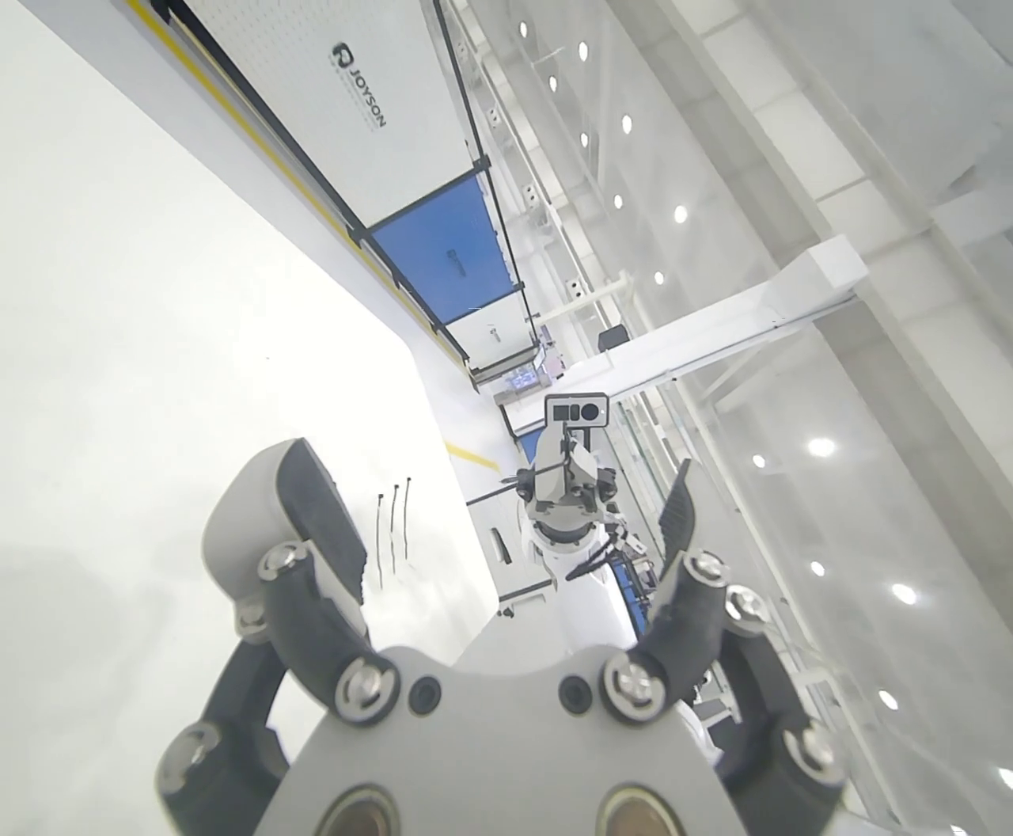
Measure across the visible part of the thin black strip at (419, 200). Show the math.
Real size ≈ 74.9 cm
Edges: (364, 233), (489, 160)
Size in pixels = √((489 - 364)² + (233 - 160)²) = 145 px
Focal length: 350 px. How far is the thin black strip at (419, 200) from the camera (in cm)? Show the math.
Depth = focal length × real size / size in pixels = 350 × 74.9 / 145 = 180.8 cm
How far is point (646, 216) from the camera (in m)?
4.129
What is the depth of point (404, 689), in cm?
5.8
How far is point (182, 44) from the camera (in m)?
1.219
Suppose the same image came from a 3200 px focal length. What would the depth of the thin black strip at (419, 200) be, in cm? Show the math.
Depth = focal length × real size / size in pixels = 3200 × 74.9 / 145 = 1653.0 cm
